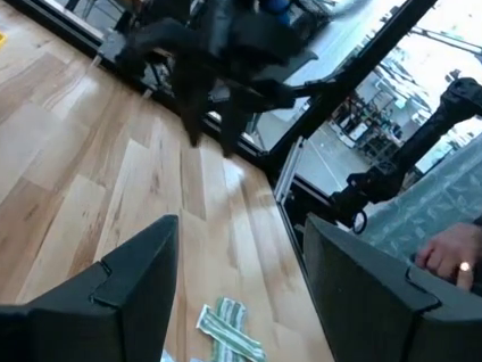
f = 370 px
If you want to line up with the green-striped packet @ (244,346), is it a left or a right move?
Right

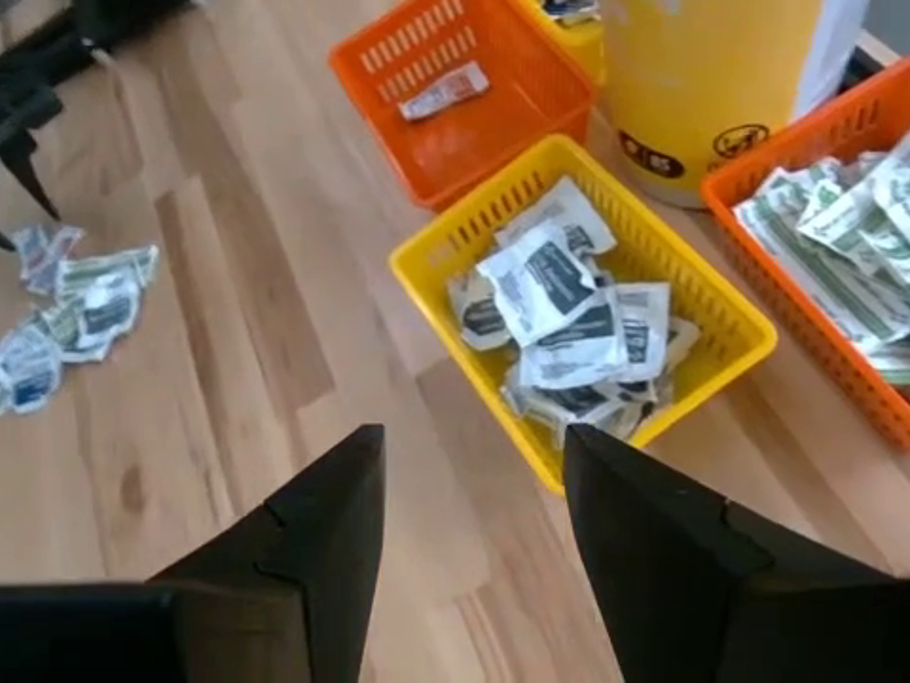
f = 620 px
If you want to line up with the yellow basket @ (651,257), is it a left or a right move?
Right

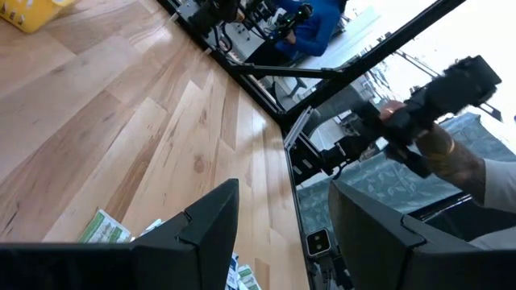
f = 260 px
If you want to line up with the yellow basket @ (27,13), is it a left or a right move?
Left

